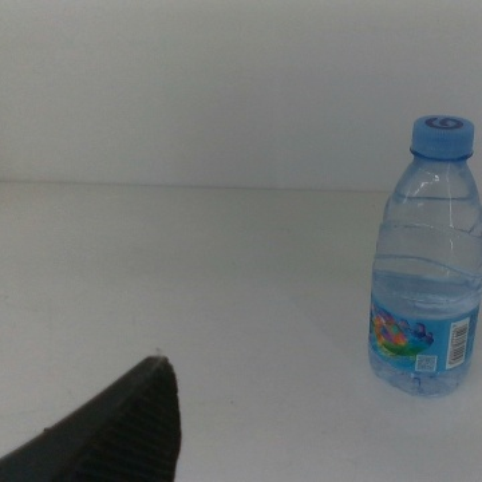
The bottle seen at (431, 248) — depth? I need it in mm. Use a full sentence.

From the viewpoint of this photo, the bottle seen at (431, 248) is 327 millimetres away.

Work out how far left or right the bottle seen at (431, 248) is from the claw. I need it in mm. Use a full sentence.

To be in line with the bottle seen at (431, 248), the fingertips should slide 47 millimetres to the right.

